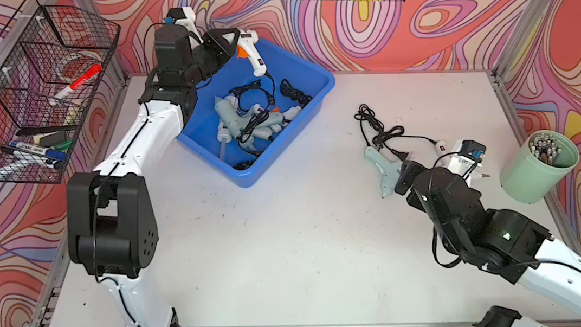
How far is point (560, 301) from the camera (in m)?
0.476
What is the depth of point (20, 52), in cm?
76.3
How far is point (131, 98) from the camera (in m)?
1.193
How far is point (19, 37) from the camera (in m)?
0.764
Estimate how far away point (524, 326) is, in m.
0.636
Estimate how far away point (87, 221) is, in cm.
48.7
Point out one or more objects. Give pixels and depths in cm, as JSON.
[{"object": "green pen holder cup", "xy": [542, 160], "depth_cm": 84.7}]
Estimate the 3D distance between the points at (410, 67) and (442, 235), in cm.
77.6
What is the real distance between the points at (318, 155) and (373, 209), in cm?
19.3
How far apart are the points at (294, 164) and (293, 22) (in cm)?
40.5
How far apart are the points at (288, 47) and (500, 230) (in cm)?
80.9
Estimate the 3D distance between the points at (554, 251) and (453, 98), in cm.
74.4
